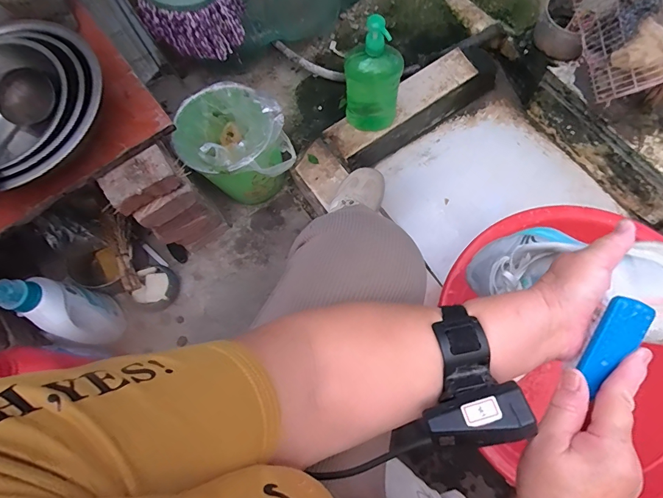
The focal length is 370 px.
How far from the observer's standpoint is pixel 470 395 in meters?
0.256

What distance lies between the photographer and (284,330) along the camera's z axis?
28.4 cm

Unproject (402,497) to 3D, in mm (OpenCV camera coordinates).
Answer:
(88, 304, 454)

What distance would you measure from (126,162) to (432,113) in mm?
683

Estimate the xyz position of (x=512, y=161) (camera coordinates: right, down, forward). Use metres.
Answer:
(0.472, -0.228, 0.946)

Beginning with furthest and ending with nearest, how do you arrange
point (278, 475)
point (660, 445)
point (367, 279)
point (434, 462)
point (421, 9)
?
point (421, 9), point (434, 462), point (660, 445), point (367, 279), point (278, 475)

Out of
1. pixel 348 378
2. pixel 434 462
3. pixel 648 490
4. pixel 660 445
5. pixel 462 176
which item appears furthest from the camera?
pixel 462 176

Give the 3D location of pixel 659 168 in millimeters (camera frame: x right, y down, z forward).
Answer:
(720, -175, 773)

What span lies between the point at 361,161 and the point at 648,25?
0.622m

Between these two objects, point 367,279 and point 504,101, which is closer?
point 367,279

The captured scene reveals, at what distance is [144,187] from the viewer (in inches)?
26.02

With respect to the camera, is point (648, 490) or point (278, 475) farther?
point (648, 490)

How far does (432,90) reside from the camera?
89.0 centimetres

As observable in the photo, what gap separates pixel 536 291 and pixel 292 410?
0.682 feet

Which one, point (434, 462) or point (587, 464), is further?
point (434, 462)

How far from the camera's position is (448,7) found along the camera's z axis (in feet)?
3.350

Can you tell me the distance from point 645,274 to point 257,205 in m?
0.812

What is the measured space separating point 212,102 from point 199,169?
0.166 metres

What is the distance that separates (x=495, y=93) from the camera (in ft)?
3.300

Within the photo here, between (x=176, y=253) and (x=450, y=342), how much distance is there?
75.6cm

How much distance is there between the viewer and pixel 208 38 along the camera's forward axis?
2.577 feet

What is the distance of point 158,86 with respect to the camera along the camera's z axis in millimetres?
1055

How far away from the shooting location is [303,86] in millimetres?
1046
